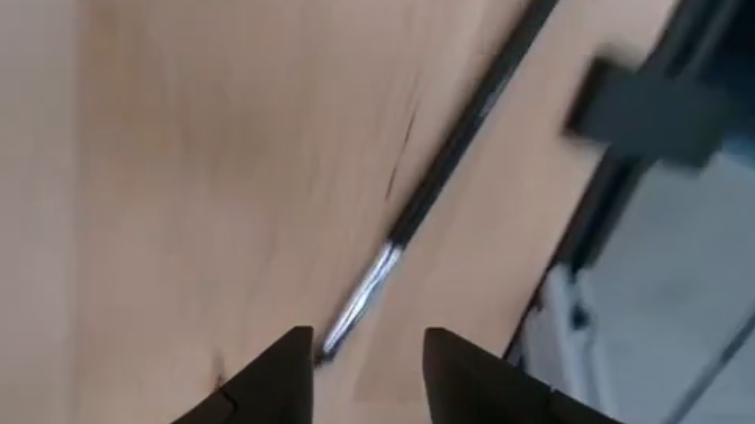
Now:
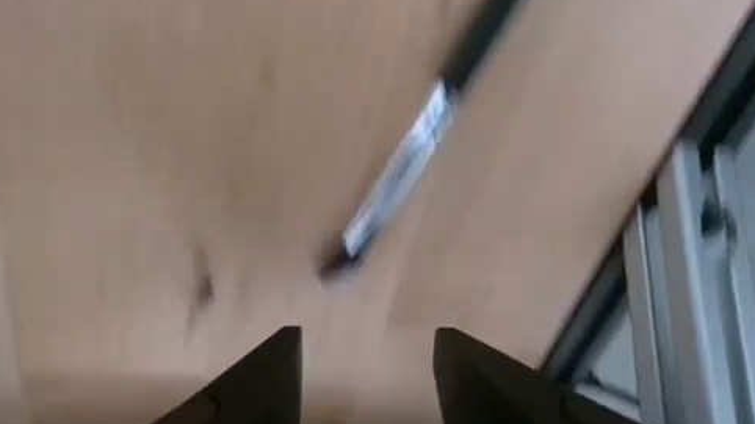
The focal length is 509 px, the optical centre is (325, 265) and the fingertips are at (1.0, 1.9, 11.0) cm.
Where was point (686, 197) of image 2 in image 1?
[561, 302]
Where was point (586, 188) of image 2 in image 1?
[493, 296]
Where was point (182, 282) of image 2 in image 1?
[202, 379]
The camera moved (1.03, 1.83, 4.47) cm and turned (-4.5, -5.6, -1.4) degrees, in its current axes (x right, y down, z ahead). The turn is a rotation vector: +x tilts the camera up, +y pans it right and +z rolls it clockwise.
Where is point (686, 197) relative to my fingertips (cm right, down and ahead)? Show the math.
Match in image 1: (561, 302)
Lens distortion: small
With the camera's turn undone = (561, 302) rotated by (4.5, 5.6, 1.4) degrees = (623, 269)
Shift in y = 269 - 197 = 72 px
Pixels from centre = 269 - 265 = 4 px
Depth = (focal length × move down - pixels from centre × move ahead) / shift = (509 × 1.83 - 4 × 4.47) / 72 = (931.47 - 17.88) / 72 = 913.59 / 72 = 12.7 cm
Right of the camera = (x - centre x) × depth / focal length = (686 - 325) × 12.7 / 509 = 9.0 cm
Down from the camera = (y - centre y) × depth / focal length = (197 - 265) × 12.7 / 509 = -1.7 cm
Offset = (right, down, depth) - fingertips = (9.0, -1.7, 12.7) - (1.0, 1.9, 11.0) = (8.0, -3.6, 1.7) cm
Between the fingers? no
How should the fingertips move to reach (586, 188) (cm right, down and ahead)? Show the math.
Match in image 1: (493, 296)
Lens distortion: small
With the camera's turn undone = (493, 296) rotated by (4.5, 5.6, 1.4) degrees = (549, 261)
Shift in y = 261 - 188 = 73 px
Pixels from centre = 261 - 265 = -4 px
Depth = (focal length × move down - pixels from centre × move ahead) / shift = (509 × 1.83 - (-4) × 4.47) / 73 = (931.47 - (-17.88)) / 73 = 949.35 / 73 = 13.0 cm
Right of the camera = (x - centre x) × depth / focal length = (586 - 325) × 13.0 / 509 = 6.7 cm
Down from the camera = (y - centre y) × depth / focal length = (188 - 265) × 13.0 / 509 = -2.0 cm
Offset = (right, down, depth) - fingertips = (6.7, -2.0, 13.0) - (1.0, 1.9, 11.0) = (5.7, -3.9, 2.0) cm
Between the fingers? no
